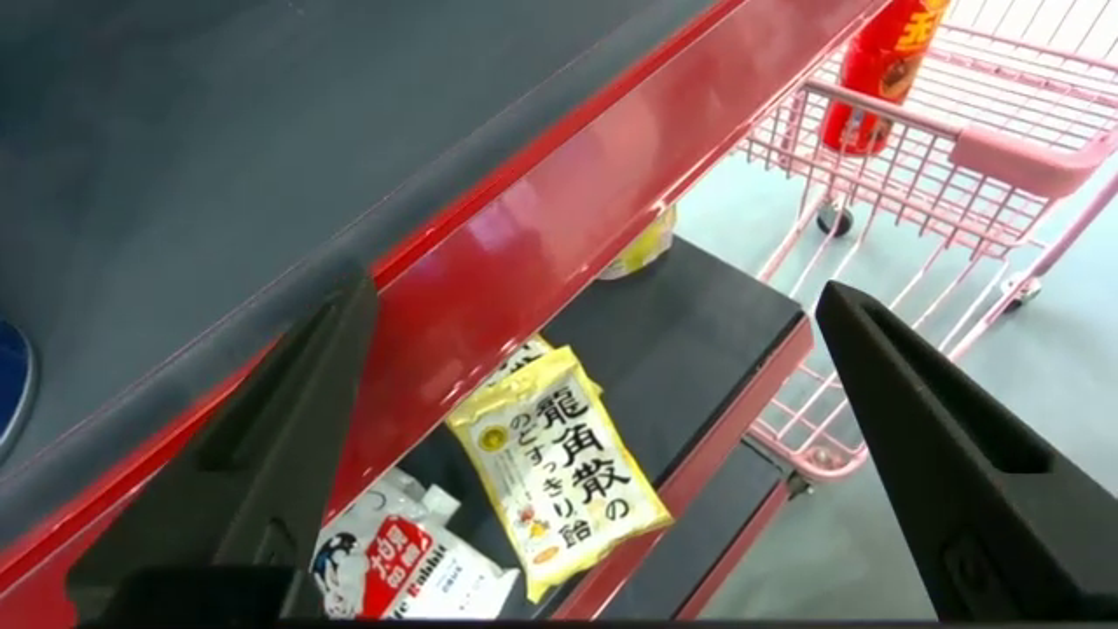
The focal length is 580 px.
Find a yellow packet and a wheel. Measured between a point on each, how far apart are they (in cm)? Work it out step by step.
Yellow packet: at (572, 495), depth ≈ 48.8 cm
Wheel: at (825, 219), depth ≈ 120.5 cm
Difference across the image ≈ 66.4 cm
Depth difference = 120.5 - 48.8 = 71.7 cm
Total distance = √(difference across the image² + depth difference²) = √(66.4² + 71.7²) = 97.7 cm
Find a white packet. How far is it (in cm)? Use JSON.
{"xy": [397, 570], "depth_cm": 45.9}
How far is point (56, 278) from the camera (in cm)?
13.7
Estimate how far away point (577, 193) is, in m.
0.145
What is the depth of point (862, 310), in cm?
11.5
